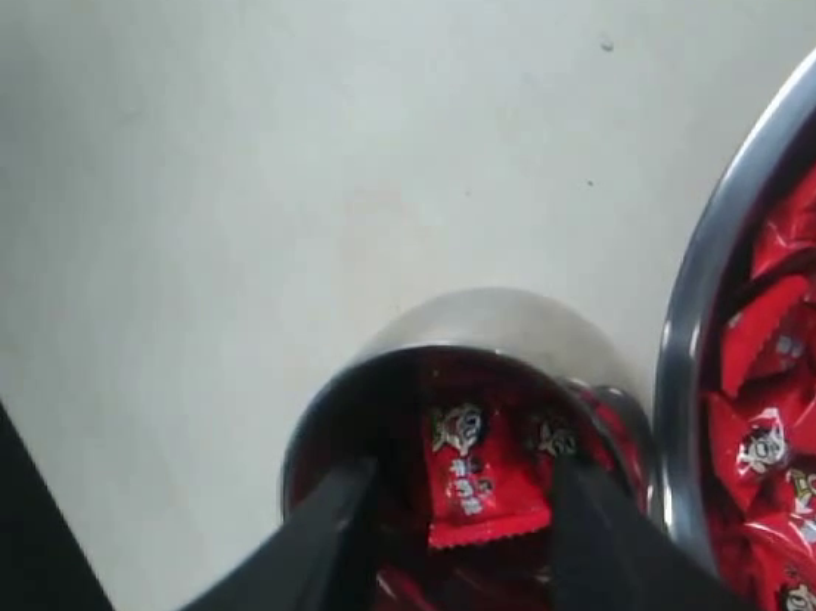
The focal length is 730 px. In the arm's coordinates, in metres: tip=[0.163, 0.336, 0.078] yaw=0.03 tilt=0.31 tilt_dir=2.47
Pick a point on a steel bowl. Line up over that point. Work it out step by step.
Steel bowl: pixel (804, 121)
Spot straight below the gripper: (519, 411)
Gap right in the image ≈ 0.056 m
Gap up in the image ≈ 0.068 m
Image right, in the arm's axes = (cos(yaw), sin(yaw)) = (cos(0.03), sin(0.03)) = (1.000, 0.030)
Image up, in the arm's axes = (-sin(yaw), cos(yaw)) = (-0.030, 1.000)
Move = gap right × image right + gap up × image up = 0.056 × (1.000, 0.030) + 0.068 × (-0.030, 1.000) = (0.054, 0.070) m
New position = tip + move = (0.163, 0.336) + (0.054, 0.070) = (0.217, 0.406) m
Distance to move = √(0.054² + 0.070²) = 0.088 m
Lined up before moving (within 0.02 m)? 0.088 ≥ 0.02, so no
